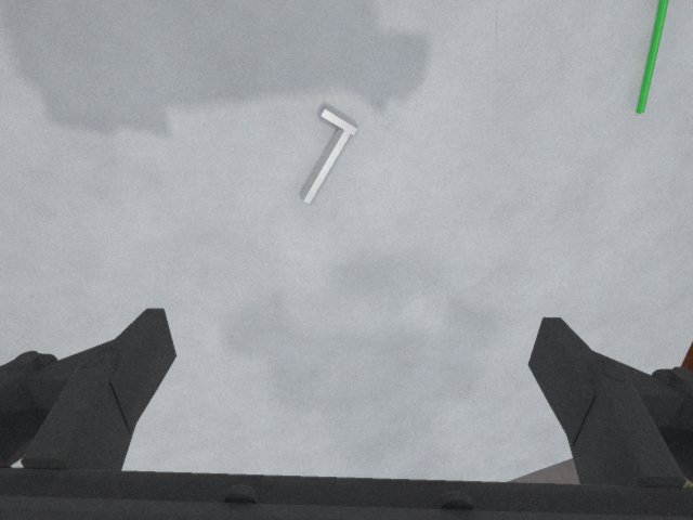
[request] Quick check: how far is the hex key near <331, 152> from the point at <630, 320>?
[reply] That's roughly 36.6 centimeters.
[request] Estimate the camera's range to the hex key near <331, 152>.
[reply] Somewhere near 22.5 centimeters.
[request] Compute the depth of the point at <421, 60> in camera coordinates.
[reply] Approximately 21.6 centimeters.
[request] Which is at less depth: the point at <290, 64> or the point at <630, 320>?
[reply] The point at <290, 64>, I think.
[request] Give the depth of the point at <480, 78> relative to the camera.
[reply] The point at <480, 78> sits about 22.9 centimeters away.
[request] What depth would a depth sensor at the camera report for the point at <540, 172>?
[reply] 27.5 centimeters from the camera.
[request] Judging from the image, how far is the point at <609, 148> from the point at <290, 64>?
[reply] It comes to 22.9 centimeters.
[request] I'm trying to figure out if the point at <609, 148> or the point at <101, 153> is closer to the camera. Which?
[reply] The closer one is the point at <101, 153>.
